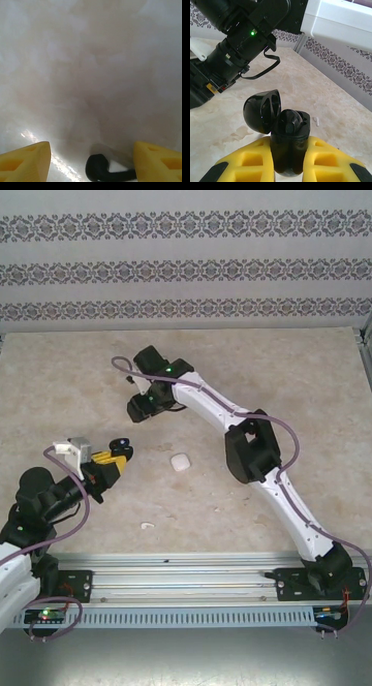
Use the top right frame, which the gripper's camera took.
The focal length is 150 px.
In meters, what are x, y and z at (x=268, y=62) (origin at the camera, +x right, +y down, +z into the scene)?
(-0.052, -0.119, 0.625)

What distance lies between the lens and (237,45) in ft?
0.76

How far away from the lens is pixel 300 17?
7.81 inches

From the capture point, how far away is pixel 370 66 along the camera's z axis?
2.297 feet

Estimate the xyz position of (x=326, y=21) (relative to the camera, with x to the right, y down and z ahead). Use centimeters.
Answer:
(6.2, -9.5, 20.0)

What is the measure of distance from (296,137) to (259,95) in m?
0.03

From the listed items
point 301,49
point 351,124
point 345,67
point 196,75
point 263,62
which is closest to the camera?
point 196,75

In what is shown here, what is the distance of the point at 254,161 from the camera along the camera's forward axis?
7.1 centimetres

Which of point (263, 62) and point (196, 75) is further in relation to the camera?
point (263, 62)

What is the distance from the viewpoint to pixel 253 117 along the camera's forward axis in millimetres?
77

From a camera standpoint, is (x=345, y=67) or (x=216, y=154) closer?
(x=216, y=154)

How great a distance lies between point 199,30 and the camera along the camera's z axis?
21.56 inches

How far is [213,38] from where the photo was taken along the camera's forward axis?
23.46 inches

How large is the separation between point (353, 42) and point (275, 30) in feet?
2.08

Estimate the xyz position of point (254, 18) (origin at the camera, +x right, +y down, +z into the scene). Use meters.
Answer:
(-0.036, -0.096, 0.199)

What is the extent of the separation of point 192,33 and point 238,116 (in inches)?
15.65

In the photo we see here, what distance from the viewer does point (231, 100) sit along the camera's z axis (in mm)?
367

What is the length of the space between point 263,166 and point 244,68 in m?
0.22

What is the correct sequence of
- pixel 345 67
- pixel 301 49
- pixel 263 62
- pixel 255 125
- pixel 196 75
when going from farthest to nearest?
pixel 301 49 → pixel 345 67 → pixel 263 62 → pixel 196 75 → pixel 255 125

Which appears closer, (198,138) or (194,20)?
(198,138)

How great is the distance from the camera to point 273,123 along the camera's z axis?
87mm

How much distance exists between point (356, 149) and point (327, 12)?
37.5cm

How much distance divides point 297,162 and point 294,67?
641 mm
